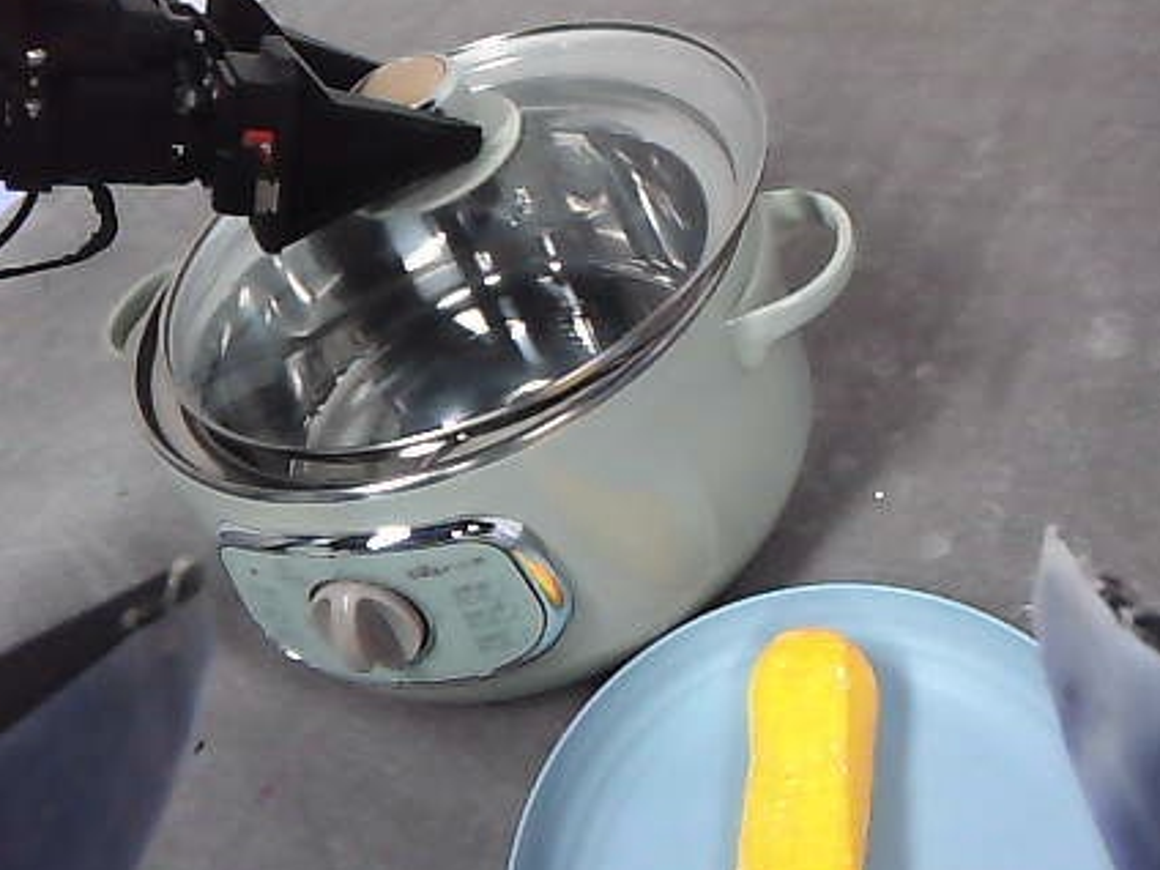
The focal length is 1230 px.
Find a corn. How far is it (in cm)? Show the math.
Position in the image: (808, 813)
Edges: (743, 819), (869, 827)
Span in the image = √((869 − 743)² + (827 − 819)²) = 126 px
Physical span ≈ 3.7 cm
Depth = focal length × physical span / span in the image = 1230 × 3.7 / 126 = 36.1 cm
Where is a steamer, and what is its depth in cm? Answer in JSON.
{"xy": [638, 474], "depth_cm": 39.8}
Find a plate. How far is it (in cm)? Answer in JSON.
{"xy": [611, 827], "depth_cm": 41.0}
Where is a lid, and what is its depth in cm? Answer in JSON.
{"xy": [559, 228], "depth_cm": 55.7}
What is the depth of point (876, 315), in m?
0.565
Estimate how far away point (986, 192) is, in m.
0.606
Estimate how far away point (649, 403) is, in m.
0.390
